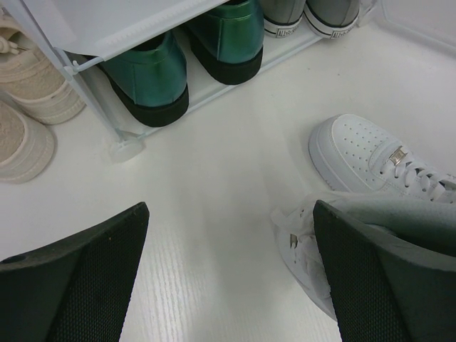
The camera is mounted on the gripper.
Prompt: In this frame rotated by 180 degrees, is the white sneaker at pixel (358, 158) to the left or right of the green shoe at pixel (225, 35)?
Response: left

Prompt: If this photo were flipped upside down, would the white sneaker appear above the green shoe?
Response: yes

Prompt: After swapping the white sneaker with the green shoe, is the green shoe on the left or right side of the white sneaker, as seen by the camera?
Response: right

